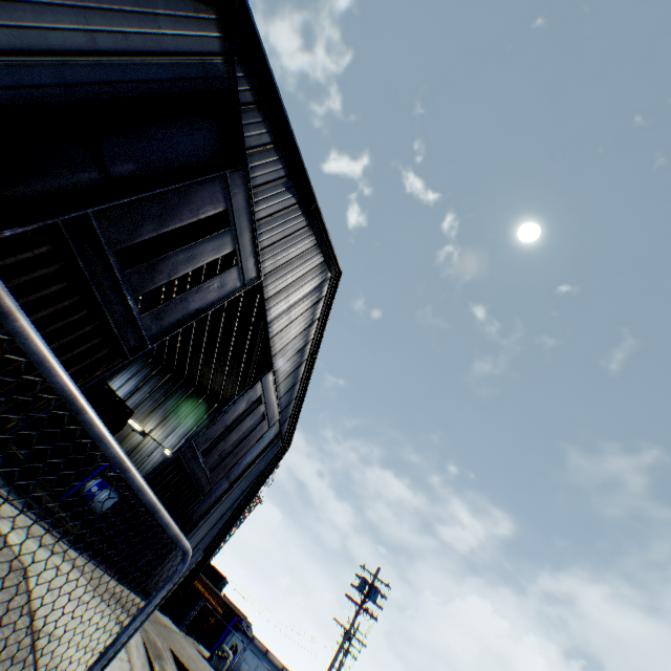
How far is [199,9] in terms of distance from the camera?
881 cm

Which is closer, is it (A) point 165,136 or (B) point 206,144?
(A) point 165,136

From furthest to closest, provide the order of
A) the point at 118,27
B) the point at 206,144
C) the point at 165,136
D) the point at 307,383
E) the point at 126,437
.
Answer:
the point at 126,437, the point at 307,383, the point at 206,144, the point at 165,136, the point at 118,27

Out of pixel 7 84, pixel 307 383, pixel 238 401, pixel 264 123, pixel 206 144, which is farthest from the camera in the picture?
pixel 307 383

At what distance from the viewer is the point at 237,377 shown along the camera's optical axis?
25.8m

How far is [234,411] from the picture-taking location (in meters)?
16.9

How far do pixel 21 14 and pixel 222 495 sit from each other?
19.9 meters

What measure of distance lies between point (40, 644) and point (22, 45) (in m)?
10.9

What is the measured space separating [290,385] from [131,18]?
56.8ft

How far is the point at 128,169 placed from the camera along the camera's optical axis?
30.5ft

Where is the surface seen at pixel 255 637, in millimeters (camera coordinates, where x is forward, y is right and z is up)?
(26109, -6242, -23539)

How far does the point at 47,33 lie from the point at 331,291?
51.2 ft

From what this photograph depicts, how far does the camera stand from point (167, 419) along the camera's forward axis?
26469 millimetres

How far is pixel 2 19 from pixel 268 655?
116 ft

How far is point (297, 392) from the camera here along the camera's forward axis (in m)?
22.5

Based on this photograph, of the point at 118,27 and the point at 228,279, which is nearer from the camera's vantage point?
the point at 118,27

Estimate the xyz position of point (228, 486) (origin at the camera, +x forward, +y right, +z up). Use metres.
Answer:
(19.61, -6.28, -8.85)

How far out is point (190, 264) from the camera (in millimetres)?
11398

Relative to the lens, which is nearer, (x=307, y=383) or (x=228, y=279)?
(x=228, y=279)

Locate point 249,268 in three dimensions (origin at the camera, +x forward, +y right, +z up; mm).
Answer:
(13867, -3575, 2752)

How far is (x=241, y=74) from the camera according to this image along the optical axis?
34.4ft

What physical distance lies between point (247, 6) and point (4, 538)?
14183 mm

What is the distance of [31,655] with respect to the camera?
5355 millimetres
